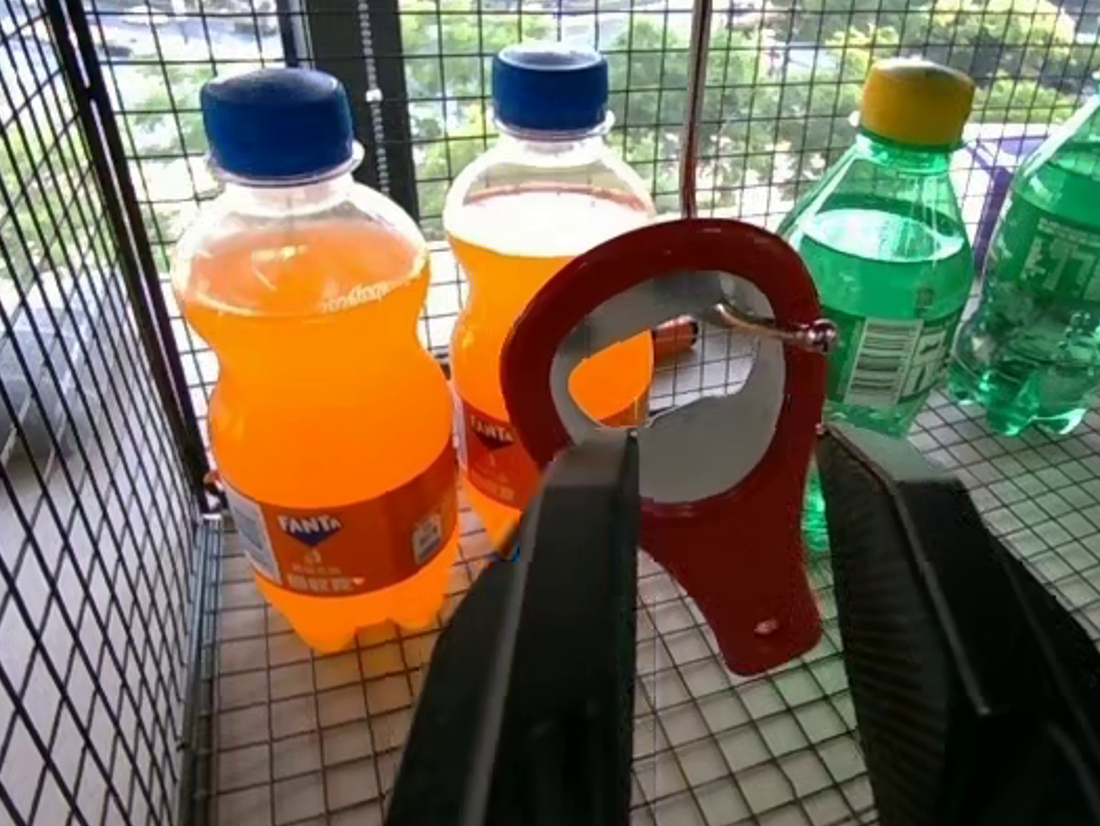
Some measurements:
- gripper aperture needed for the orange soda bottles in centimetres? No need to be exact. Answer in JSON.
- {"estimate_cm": 5}
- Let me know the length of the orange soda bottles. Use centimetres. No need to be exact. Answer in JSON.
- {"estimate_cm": 15}
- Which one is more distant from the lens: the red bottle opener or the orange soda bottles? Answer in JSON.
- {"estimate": "orange soda bottles"}
